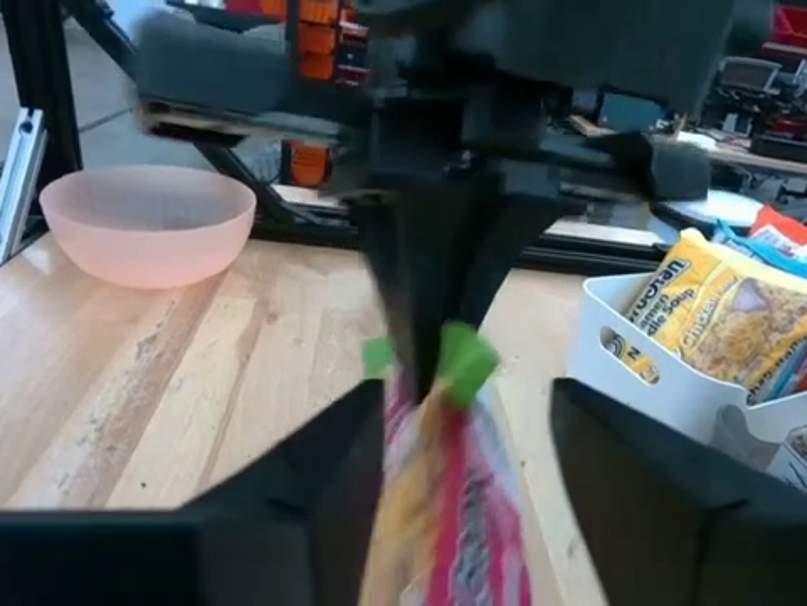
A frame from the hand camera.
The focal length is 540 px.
> The yellow noodle soup packet @ (732, 312), left or right of the fingertips, and how much?
Right 21.3 centimetres
> my fingertips and the white bin @ (683, 401): how far apart?
28.0 centimetres
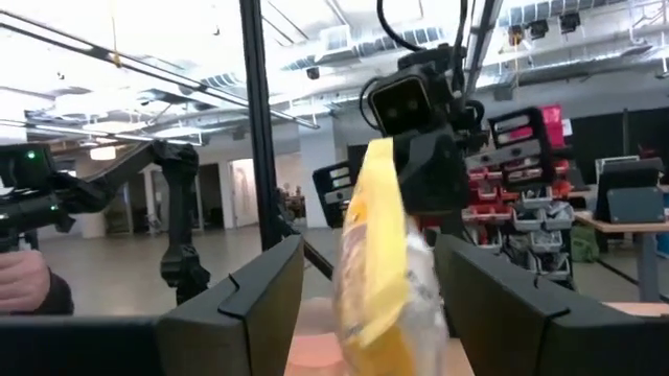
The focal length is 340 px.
> The packet @ (389, 311), left or right of the fingertips, and how much?
Right 0.7 centimetres
